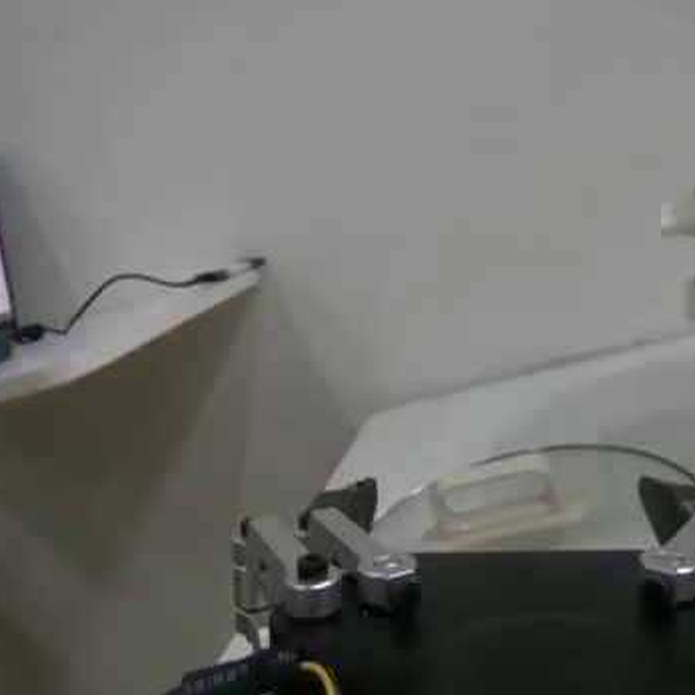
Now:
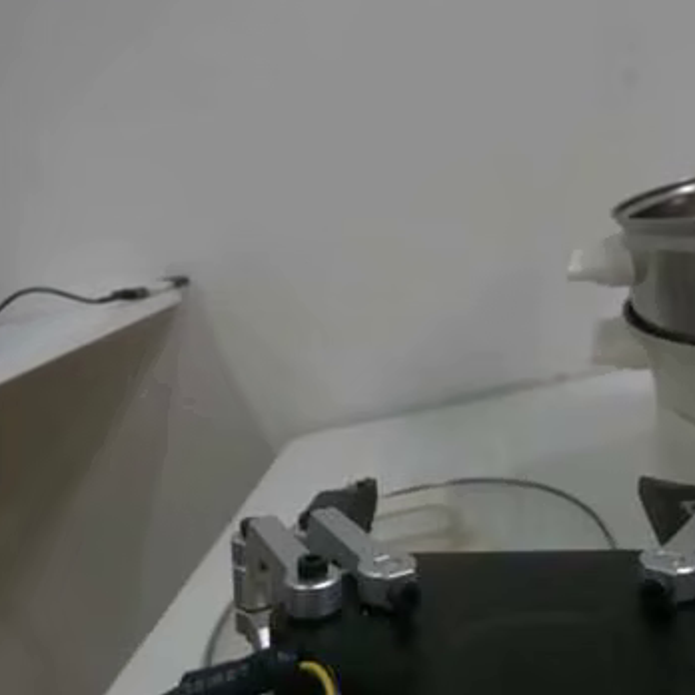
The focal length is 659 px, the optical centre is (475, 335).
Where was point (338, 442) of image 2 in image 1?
[418, 414]
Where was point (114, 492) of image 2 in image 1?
[206, 469]
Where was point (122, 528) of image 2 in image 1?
[216, 503]
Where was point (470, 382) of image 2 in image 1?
[547, 349]
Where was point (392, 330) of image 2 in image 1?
[466, 300]
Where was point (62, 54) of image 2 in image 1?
[135, 45]
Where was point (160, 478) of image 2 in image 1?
[248, 454]
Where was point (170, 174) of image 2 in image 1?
[242, 156]
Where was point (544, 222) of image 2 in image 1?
[618, 181]
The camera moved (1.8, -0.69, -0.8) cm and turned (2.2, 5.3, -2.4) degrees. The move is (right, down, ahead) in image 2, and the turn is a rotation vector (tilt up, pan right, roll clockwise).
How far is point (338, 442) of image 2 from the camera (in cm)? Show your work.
Match in image 1: (418, 414)
Lens distortion: small
Without the rotation = (418, 414) rotated by (-2.2, -5.3, 2.4) degrees = (352, 437)
Disparity in x = 352 - 338 = 14 px
Pixels from centre = 352 - 475 = -123 px
Depth = (focal length * move right - pixels from centre * move ahead) / disparity = (659 * 1.8 - (-123) * (-0.8)) / 14 = (1186.2 - 98.4) / 14 = 1087.8 / 14 = 77.7 cm
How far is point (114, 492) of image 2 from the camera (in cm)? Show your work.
Match in image 1: (206, 469)
Lens distortion: small
Without the rotation = (206, 469) rotated by (-2.2, -5.3, 2.4) degrees = (123, 489)
Disparity in x = 123 - 114 = 9 px, too small to triangulate
Depth: about 85.9 cm
